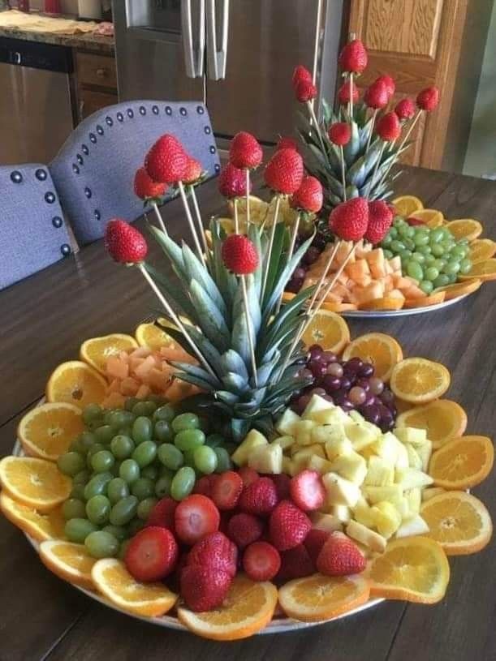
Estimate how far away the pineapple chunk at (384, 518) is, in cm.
77.0
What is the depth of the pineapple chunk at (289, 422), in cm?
88.5
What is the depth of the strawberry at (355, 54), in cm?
142.3
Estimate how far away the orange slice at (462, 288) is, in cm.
135.7
